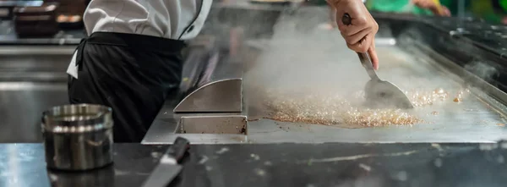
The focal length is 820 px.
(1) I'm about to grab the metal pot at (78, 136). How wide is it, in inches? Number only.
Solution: 4.9
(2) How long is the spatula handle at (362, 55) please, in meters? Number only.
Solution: 0.189
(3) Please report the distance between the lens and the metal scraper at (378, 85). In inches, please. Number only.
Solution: 82.0
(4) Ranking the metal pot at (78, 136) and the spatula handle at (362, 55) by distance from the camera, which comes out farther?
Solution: spatula handle
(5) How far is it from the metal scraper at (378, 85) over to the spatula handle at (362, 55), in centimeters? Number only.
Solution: 8.9
